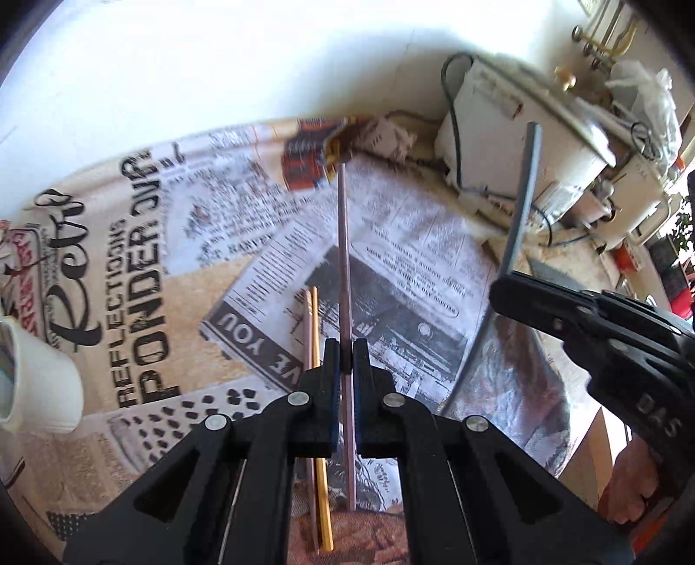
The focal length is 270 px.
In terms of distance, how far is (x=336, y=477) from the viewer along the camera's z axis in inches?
6.59

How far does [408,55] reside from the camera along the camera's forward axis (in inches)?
10.44

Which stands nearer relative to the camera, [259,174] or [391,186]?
[259,174]

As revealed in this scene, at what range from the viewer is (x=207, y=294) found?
0.216 meters

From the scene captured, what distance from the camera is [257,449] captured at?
0.182ft

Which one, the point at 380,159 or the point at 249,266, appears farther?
the point at 380,159

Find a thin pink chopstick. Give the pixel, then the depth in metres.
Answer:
(344, 244), 0.156 metres

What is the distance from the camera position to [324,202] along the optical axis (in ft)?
0.966

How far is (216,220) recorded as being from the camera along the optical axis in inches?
9.87

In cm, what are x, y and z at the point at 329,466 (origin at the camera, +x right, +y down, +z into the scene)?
(-1.5, 14.6, 17.1)

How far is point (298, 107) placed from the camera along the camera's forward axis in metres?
0.289

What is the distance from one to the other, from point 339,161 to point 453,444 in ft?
1.144

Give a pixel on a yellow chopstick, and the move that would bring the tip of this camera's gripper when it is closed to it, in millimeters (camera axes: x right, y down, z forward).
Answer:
[323, 486], offset (-19, 123, 28)

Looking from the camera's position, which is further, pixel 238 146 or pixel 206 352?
pixel 238 146

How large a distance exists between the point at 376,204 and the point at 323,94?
16.6cm

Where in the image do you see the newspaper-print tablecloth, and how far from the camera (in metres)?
[143, 278], 0.205 metres

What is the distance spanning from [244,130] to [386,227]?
0.664 ft

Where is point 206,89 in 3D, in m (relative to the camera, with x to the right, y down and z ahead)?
(-0.157, -0.212, 0.210)

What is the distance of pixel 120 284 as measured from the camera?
0.194 metres

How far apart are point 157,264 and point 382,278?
8.88 inches
